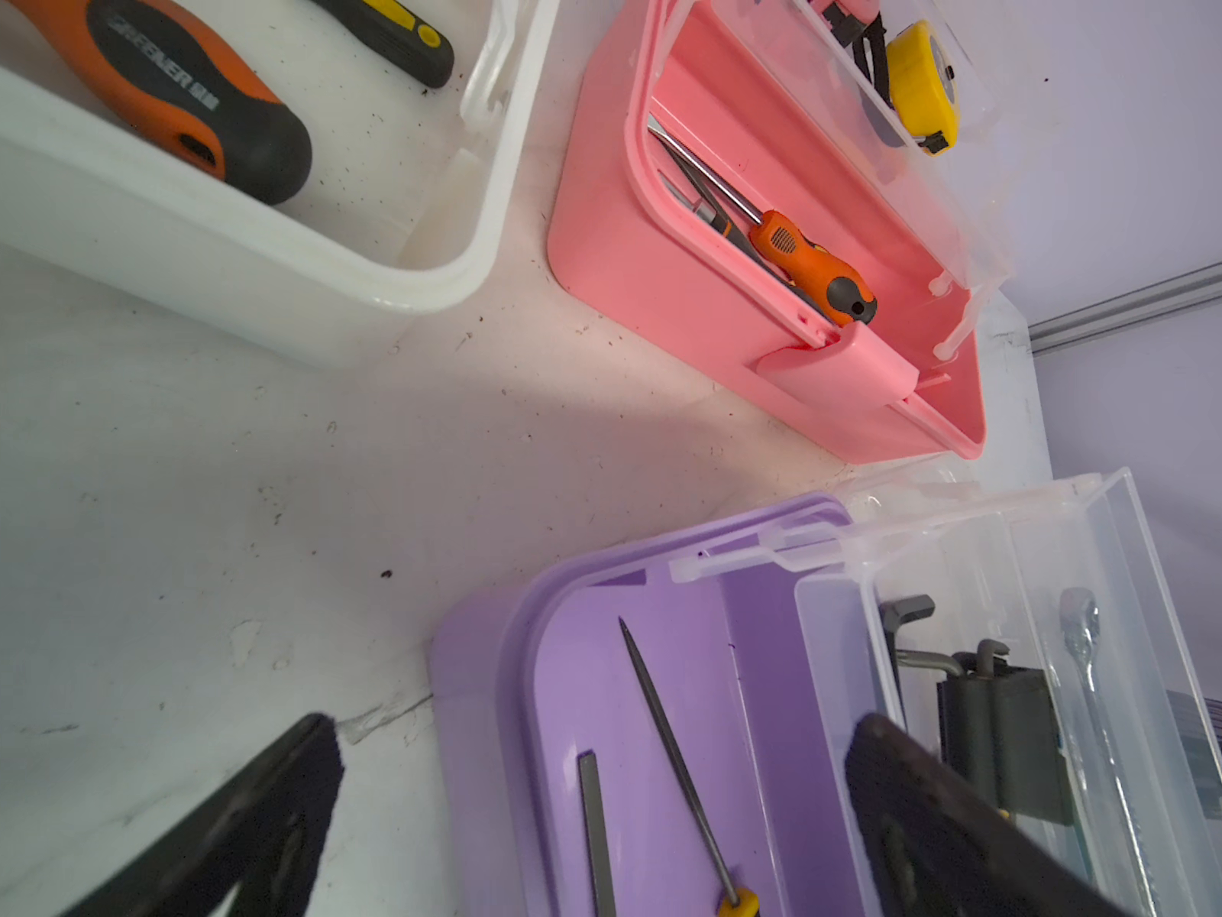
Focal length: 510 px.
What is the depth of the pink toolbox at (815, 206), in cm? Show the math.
Actual size ≈ 15.5 cm
Edge pixels: (712, 377), (879, 102)
Size in the image = √((879 - 712)² + (377 - 102)²) = 322 px
Depth = focal length · actual size / size in the image = 510 · 15.5 / 322 = 24.5 cm
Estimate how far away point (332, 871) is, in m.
0.140
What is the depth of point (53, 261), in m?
0.127
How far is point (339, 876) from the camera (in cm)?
14.1
